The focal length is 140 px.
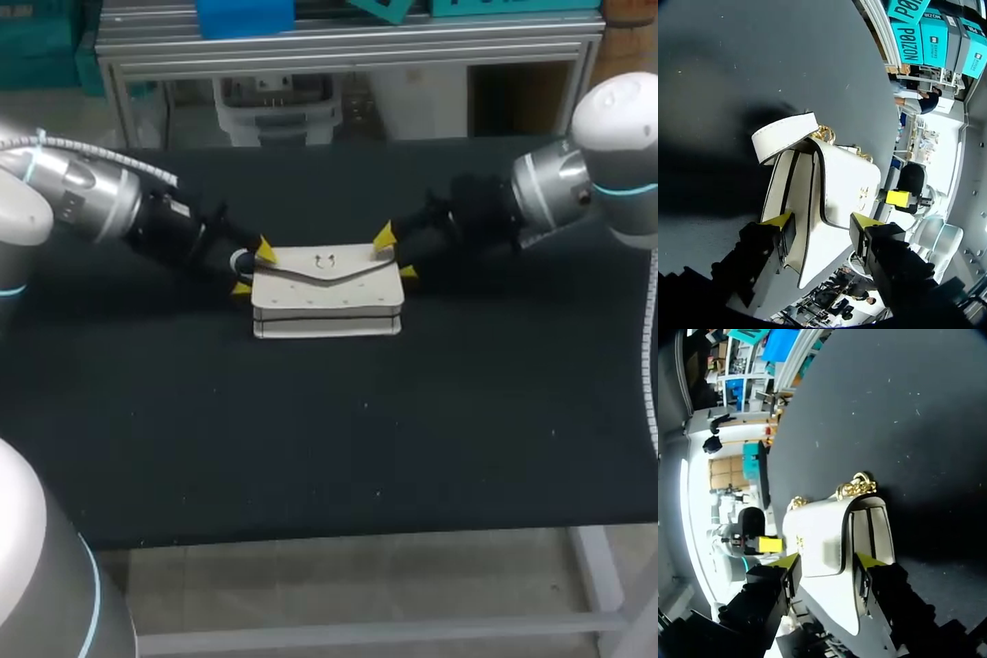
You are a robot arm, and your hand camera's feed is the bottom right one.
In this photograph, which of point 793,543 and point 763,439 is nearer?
point 793,543

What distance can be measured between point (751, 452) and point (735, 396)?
262.6cm

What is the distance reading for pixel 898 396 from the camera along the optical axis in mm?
91

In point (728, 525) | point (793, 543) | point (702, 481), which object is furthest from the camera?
point (702, 481)

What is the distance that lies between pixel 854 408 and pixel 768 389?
3.144 metres

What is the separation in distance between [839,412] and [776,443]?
15.96 inches

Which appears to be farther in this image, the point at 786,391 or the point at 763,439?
the point at 763,439

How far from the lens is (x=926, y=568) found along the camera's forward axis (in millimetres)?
84

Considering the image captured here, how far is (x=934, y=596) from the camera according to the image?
7.2 centimetres

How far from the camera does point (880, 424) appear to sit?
0.116m

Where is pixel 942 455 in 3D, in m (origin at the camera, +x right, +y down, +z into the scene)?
(0.081, -0.027, 0.071)

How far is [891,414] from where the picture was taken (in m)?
0.103

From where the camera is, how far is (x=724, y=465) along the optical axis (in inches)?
105.30

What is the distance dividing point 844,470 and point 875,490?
5.4 centimetres

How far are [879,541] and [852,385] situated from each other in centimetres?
17.3

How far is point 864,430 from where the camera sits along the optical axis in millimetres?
136

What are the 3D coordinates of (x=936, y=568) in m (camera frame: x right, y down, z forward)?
(0.088, 0.057, 0.076)

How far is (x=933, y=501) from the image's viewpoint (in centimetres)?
8.2

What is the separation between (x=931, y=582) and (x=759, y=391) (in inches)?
82.93

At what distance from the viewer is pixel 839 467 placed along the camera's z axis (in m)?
0.180

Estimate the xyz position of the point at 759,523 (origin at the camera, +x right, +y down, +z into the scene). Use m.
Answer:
(-0.155, 0.071, 0.325)

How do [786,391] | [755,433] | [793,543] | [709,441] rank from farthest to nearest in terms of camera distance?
[755,433], [709,441], [786,391], [793,543]

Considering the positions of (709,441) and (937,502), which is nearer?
(937,502)
